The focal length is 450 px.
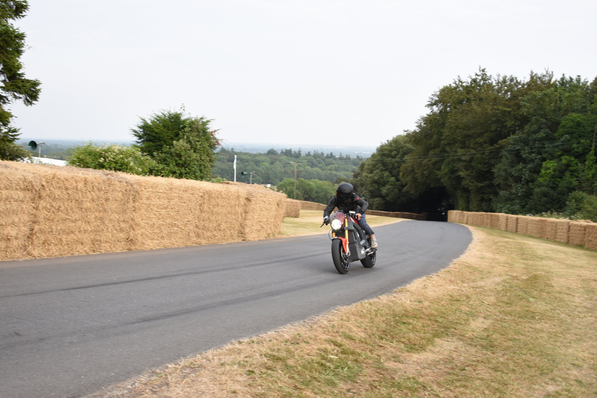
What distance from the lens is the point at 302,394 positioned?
328 cm

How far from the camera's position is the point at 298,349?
4199 millimetres

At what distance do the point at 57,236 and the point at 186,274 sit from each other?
3.09 meters

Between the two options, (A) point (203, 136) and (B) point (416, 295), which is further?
(A) point (203, 136)

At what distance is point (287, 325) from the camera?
4973 millimetres

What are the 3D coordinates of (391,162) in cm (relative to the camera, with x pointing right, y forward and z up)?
(1591, 7662, 622)

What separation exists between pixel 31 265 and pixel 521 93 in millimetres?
49813

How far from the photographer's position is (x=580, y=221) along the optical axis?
72.3 ft

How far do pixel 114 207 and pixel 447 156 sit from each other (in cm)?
4879

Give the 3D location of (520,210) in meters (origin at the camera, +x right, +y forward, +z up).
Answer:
(20.34, 41.25, -1.07)

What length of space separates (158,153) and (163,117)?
152 cm

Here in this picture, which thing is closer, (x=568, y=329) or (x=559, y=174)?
(x=568, y=329)

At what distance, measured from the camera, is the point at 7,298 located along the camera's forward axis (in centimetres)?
526

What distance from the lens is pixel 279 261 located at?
9688 mm

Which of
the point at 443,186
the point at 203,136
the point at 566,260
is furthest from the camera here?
the point at 443,186

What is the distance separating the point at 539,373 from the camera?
4113mm

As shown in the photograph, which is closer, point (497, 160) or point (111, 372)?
point (111, 372)

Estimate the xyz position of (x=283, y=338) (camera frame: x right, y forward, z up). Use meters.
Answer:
(-0.15, 4.48, -1.38)

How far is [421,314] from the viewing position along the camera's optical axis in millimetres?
5855

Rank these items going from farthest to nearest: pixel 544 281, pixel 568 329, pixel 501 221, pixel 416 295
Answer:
pixel 501 221, pixel 544 281, pixel 416 295, pixel 568 329

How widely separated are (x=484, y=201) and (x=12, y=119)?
44.5 metres

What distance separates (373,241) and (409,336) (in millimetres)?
4745

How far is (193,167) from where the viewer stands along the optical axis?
60.4 ft
